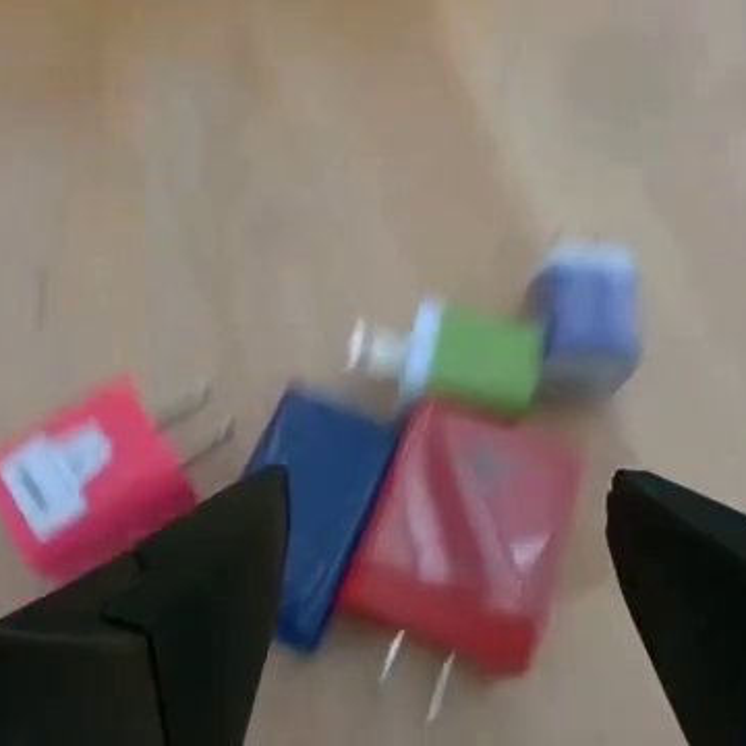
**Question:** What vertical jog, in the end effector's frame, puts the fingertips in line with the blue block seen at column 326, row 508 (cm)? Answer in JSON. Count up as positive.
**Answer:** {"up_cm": -3.1}

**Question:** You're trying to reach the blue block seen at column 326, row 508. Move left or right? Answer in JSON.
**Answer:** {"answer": "left"}

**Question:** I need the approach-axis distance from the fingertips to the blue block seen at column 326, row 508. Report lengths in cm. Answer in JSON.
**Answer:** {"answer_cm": 4.5}

